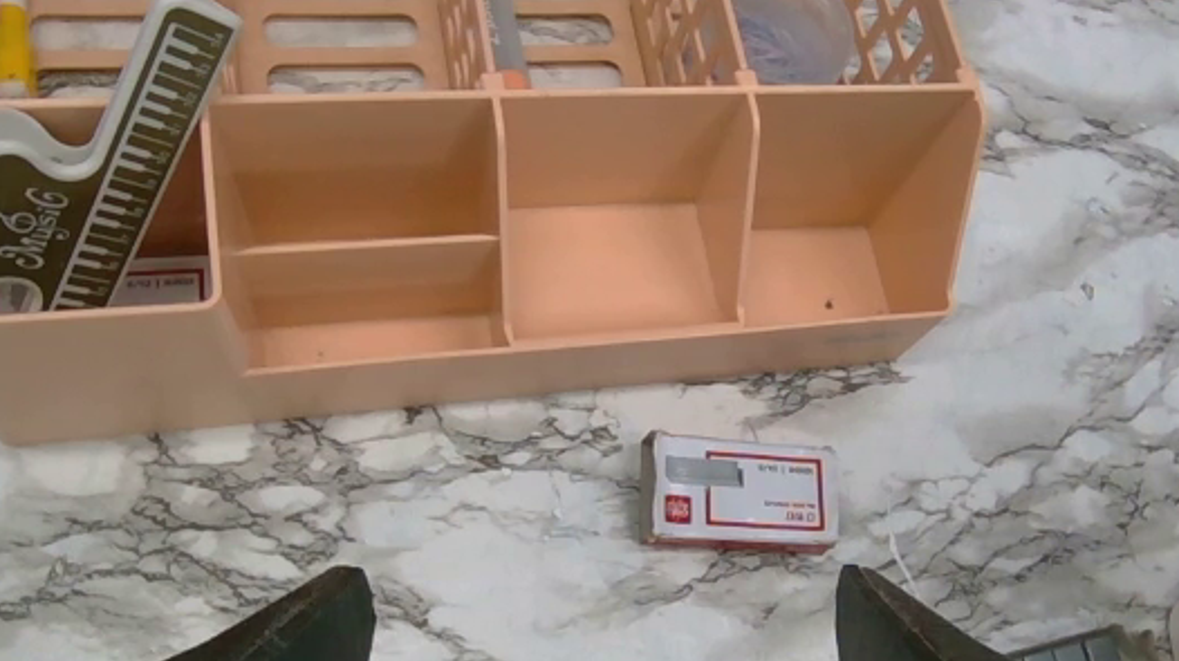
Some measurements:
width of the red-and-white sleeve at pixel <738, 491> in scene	1.4 in.
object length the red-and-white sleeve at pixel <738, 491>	2.7 in.
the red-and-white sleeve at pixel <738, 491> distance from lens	13.4 in.
